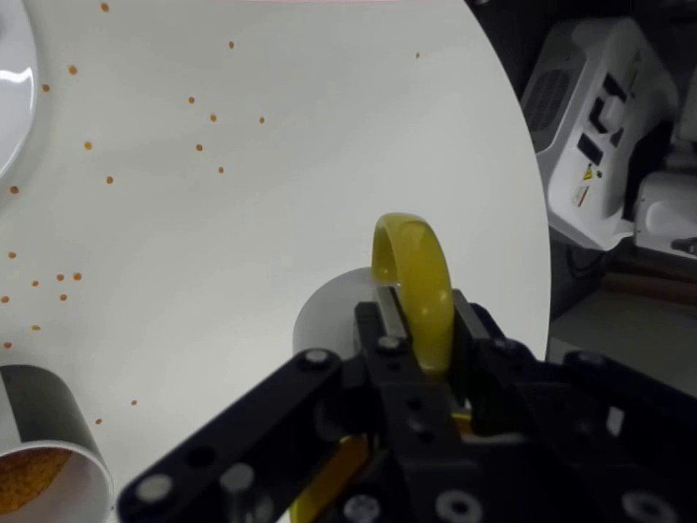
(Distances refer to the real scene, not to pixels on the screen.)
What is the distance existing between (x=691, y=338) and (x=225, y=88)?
2357mm

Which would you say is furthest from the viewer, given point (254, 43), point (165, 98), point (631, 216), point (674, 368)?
point (674, 368)

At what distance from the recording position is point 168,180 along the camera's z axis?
0.351 m

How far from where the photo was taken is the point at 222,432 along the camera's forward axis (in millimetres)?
94

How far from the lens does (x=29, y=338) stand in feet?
1.043

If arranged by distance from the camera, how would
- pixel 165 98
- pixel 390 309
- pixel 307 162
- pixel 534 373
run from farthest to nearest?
pixel 307 162 > pixel 165 98 > pixel 390 309 > pixel 534 373

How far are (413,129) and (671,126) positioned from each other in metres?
1.700

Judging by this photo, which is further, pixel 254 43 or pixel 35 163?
pixel 254 43

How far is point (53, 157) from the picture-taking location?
0.989 feet

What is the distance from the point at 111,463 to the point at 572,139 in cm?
153.5

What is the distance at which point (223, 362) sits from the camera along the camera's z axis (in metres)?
0.419

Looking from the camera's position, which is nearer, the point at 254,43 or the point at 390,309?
the point at 390,309

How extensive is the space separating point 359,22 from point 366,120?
0.081 metres

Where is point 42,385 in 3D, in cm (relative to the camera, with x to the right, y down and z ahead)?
(-19.2, 7.8, 30.2)

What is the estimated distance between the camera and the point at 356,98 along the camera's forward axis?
0.438m

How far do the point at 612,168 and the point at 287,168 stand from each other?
63.59 inches

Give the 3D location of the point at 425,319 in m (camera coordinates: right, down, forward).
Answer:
(0.022, 0.017, 0.147)

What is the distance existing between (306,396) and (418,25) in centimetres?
43.9

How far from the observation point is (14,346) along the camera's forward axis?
12.35 inches

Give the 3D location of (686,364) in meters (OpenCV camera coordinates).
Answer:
(1.301, 0.397, 1.999)

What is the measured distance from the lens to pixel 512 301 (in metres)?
0.694

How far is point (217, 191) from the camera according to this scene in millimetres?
378

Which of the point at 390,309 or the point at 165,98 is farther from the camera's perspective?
the point at 165,98
